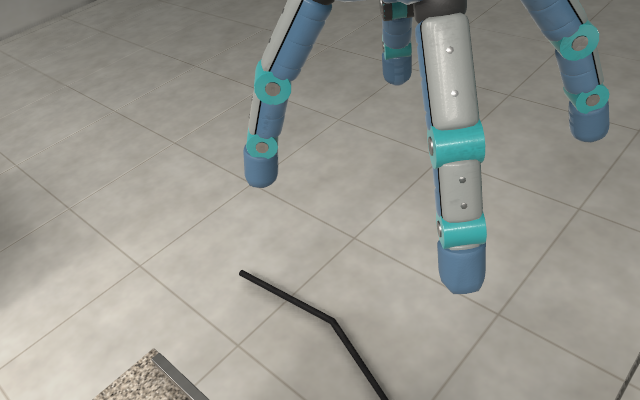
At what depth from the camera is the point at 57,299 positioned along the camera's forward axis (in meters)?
2.043

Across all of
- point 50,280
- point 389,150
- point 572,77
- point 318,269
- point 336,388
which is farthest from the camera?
point 389,150

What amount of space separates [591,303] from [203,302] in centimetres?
129.6

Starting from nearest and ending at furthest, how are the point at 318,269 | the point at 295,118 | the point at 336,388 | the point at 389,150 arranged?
1. the point at 336,388
2. the point at 318,269
3. the point at 389,150
4. the point at 295,118

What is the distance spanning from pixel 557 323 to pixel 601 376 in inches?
7.73

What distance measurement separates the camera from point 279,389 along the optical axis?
163.1 cm

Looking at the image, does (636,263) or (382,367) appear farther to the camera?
(636,263)

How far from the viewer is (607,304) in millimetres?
1695

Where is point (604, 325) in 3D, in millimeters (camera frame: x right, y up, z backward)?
(866, -382, -1641)

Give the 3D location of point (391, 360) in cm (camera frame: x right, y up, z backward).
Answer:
(21.9, -49.2, -165.2)

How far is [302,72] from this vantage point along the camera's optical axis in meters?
3.147

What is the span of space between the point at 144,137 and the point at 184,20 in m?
1.562

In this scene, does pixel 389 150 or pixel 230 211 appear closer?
pixel 230 211

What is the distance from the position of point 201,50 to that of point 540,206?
96.42 inches

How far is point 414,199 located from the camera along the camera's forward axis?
2.187m

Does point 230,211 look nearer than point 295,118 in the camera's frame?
Yes

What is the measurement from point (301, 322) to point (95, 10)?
3.789 metres

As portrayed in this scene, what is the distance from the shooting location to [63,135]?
117.30 inches

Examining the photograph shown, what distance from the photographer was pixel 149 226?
7.515 ft

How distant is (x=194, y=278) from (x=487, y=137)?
141.4 centimetres

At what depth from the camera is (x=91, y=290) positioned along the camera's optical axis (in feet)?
6.738

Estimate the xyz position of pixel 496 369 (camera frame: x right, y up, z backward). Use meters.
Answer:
(0.518, -0.497, -1.582)

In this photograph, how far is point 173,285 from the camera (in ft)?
6.608
